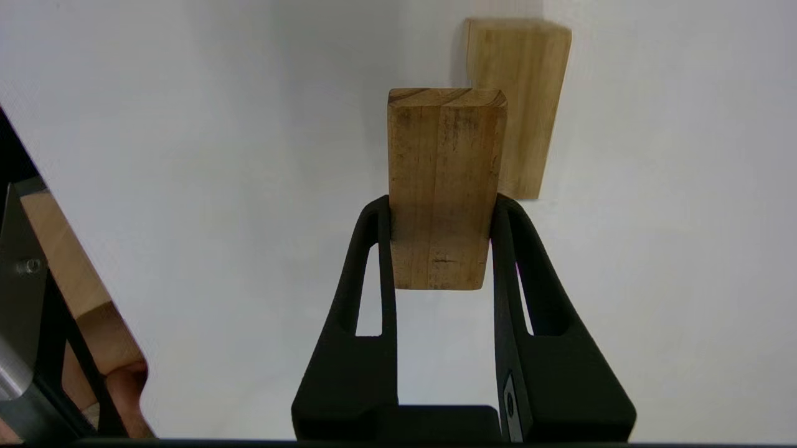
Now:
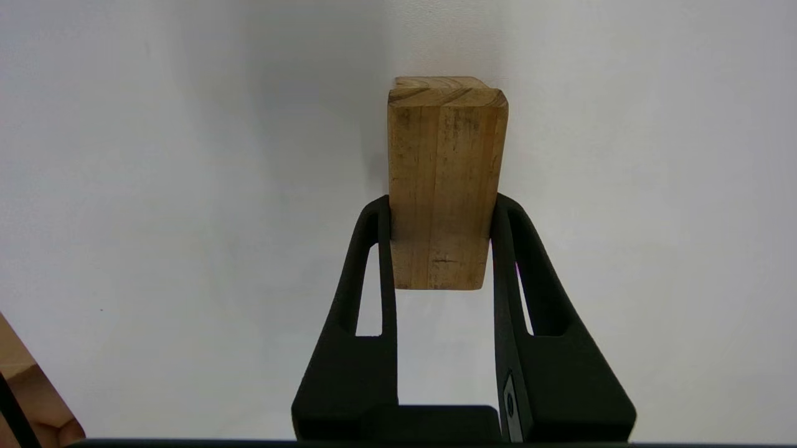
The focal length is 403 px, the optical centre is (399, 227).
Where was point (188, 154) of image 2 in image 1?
[250, 100]
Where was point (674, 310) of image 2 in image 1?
[705, 272]
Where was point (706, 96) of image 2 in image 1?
[757, 52]
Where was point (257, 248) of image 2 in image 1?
[308, 194]
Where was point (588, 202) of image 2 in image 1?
[627, 159]
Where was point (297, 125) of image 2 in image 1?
[352, 74]
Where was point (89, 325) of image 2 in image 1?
[153, 262]
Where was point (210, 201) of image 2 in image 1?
[268, 147]
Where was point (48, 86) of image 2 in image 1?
[129, 32]
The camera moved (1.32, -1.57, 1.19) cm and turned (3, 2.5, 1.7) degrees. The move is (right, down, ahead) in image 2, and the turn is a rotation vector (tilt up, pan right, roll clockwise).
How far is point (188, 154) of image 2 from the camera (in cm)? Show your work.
In image 1: (250, 100)
Lens distortion: small
Without the rotation = (250, 100) rotated by (-3, -2.5, -1.7) degrees = (229, 126)
Shift in x = 229 - 188 = 41 px
Pixels from centre = 229 - 399 = -170 px
Depth = (focal length * move right - pixels from centre * move ahead) / shift = (403 * 1.32 - (-170) * 1.19) / 41 = (531.96 - (-202.3)) / 41 = 734.26 / 41 = 17.9 cm
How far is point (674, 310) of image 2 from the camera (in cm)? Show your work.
In image 1: (705, 272)
Lens distortion: small
Without the rotation = (705, 272) rotated by (-3, -2.5, -1.7) degrees = (681, 283)
Shift in y = 283 - 310 = -27 px
Pixels from centre = 283 - 227 = 56 px
Depth = (focal length * move down - pixels from centre * move ahead) / shift = (403 * (-1.57) - 56 * 1.19) / (-27) = (-632.71 - 66.64) / (-27) = -699.35 / (-27) = 25.9 cm
